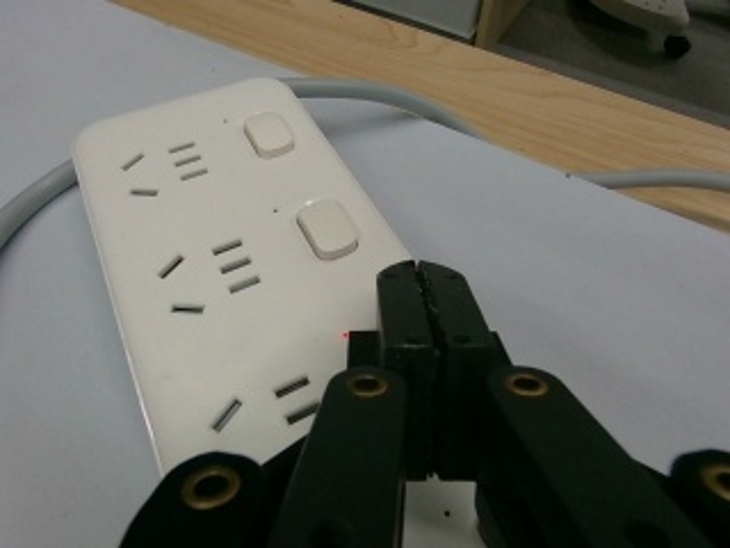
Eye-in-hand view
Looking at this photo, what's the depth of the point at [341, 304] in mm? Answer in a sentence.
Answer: Relative to the camera, the point at [341, 304] sits at a depth of 116 mm.
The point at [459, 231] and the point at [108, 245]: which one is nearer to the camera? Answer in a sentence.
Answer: In the comparison between the point at [459, 231] and the point at [108, 245], the closer to the camera is the point at [108, 245].
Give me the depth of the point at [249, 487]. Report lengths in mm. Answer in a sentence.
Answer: The estimated depth of the point at [249, 487] from the camera is 56 mm.
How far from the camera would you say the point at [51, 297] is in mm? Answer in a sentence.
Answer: The point at [51, 297] is at a depth of 149 mm.
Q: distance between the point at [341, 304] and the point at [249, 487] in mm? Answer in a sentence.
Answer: The 3D distance between the point at [341, 304] and the point at [249, 487] comes to 63 mm.
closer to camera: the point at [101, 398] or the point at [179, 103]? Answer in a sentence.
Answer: Between the point at [101, 398] and the point at [179, 103], the lens is nearest to the point at [101, 398].
